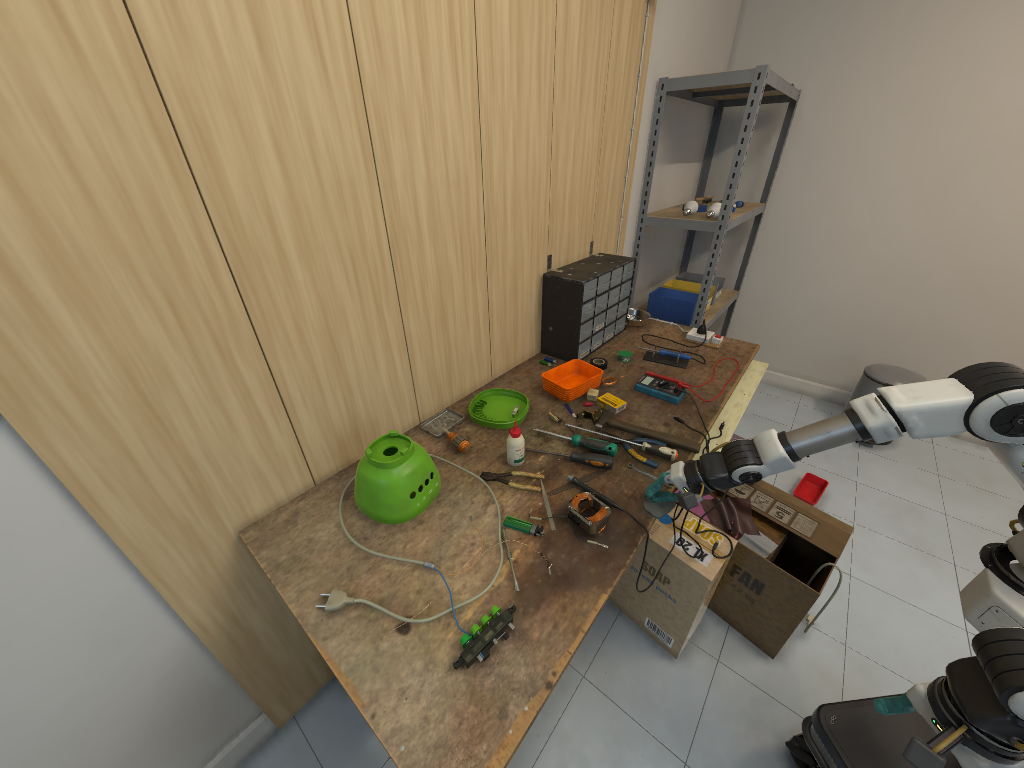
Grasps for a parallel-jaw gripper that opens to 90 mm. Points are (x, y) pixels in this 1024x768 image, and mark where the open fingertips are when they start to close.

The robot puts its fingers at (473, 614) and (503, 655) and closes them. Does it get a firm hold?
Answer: Yes

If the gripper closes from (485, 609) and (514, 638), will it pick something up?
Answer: Yes

